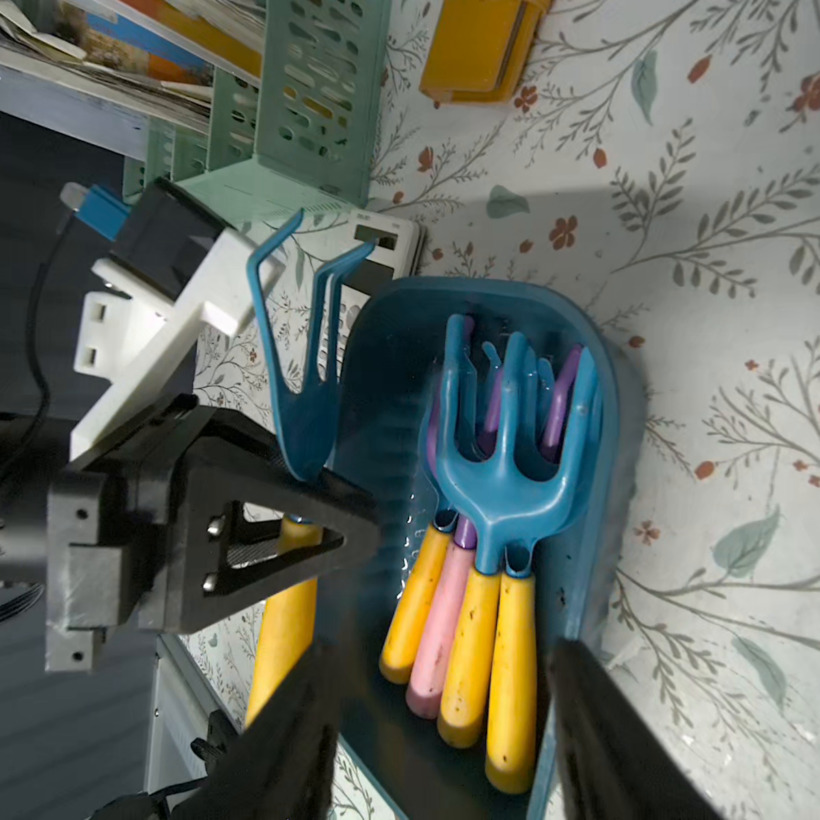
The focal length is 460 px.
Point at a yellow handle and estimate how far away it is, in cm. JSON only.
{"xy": [418, 593], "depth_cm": 26.6}
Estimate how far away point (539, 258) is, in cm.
25.9
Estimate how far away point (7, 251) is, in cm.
46.2
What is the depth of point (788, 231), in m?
0.183
